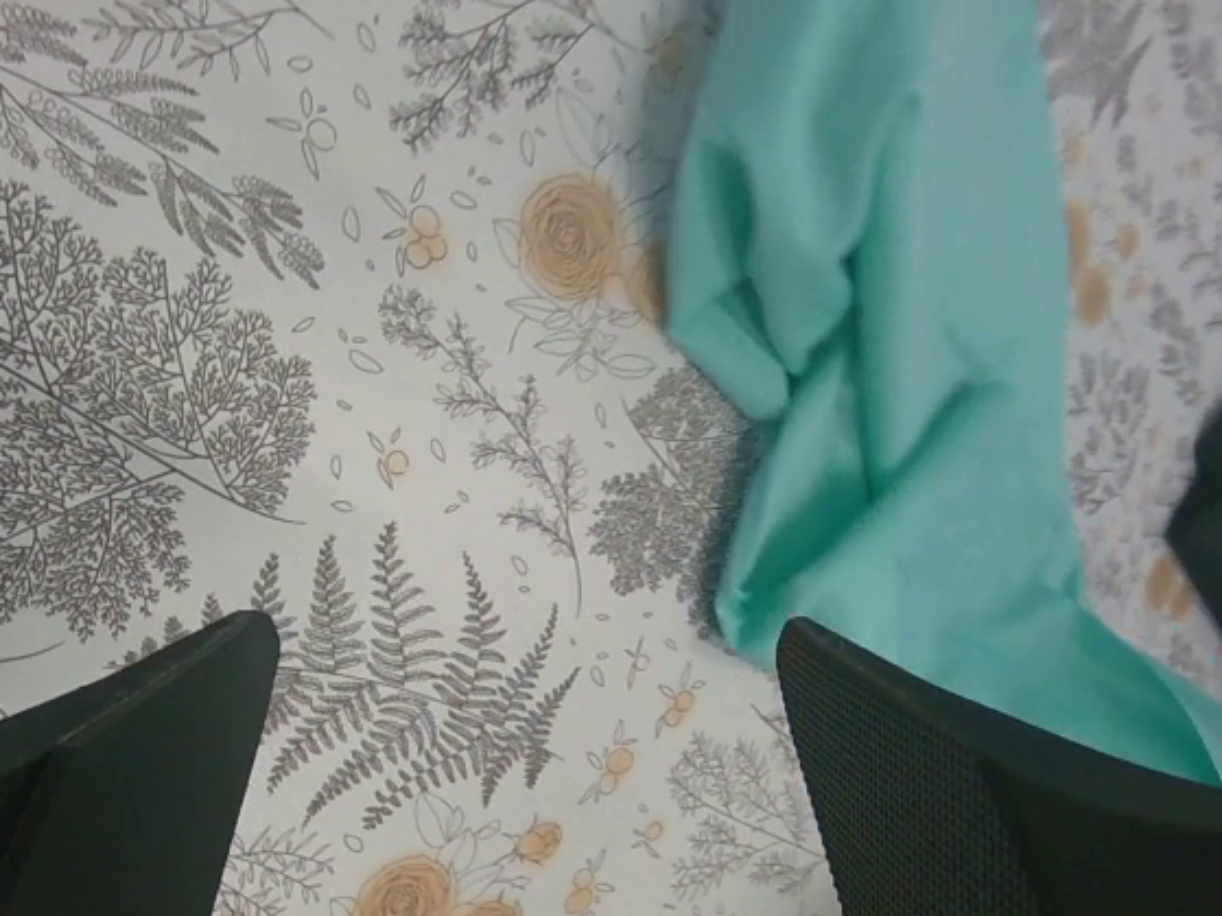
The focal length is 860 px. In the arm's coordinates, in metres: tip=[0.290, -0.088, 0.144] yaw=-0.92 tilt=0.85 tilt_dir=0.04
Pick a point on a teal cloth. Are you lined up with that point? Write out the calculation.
Teal cloth: at (866, 267)
Where the gripper would land if it went straight down: (293, 517)
Gap right in the picture ≈ 0.190 m
Gap up in the picture ≈ 0.076 m
Picture right, in the arm's axes = (cos(yaw), sin(yaw)) = (cos(-0.92), sin(-0.92)) = (0.606, -0.796)
Picture up, in the arm's axes = (-sin(yaw), cos(yaw)) = (0.796, 0.606)
Move = gap right × picture right + gap up × picture up = 0.190 × (0.606, -0.796) + 0.076 × (0.796, 0.606) = (0.176, -0.105) m
Goal = tip + move = (0.290, -0.088) + (0.176, -0.105) = (0.466, -0.193) m
Length of the move = √(0.176² + (-0.105)²) = 0.205 m
Lined up (within 0.02 m)? 0.205 ≥ 0.02, so no
